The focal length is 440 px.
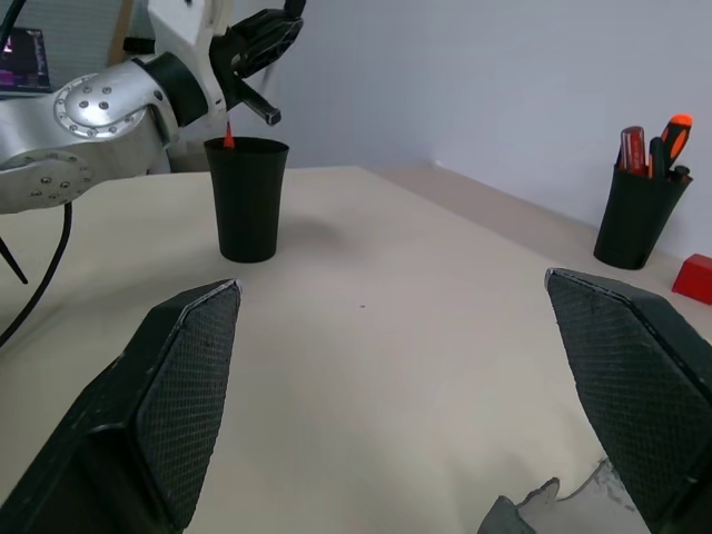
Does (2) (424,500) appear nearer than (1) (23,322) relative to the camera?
Yes

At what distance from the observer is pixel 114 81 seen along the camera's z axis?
0.937 ft

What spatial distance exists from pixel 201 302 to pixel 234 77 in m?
0.30

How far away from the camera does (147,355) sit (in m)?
0.07

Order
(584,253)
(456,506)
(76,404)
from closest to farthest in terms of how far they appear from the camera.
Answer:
(76,404) → (456,506) → (584,253)

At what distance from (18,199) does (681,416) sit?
335 millimetres

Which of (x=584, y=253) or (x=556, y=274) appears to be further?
(x=584, y=253)

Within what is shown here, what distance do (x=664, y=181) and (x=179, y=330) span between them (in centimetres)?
57.9

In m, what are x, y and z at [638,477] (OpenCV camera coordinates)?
(0.046, 0.034, 0.070)

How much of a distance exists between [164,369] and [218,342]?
0.02 meters

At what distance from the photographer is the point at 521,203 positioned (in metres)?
0.75

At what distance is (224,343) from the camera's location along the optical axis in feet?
0.30

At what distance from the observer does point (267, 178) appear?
0.40 m

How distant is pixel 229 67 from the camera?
0.32m

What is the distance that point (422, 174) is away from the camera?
864 mm

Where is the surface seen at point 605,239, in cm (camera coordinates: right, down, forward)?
(32.1, -3.3, 54.8)

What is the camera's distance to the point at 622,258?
541mm
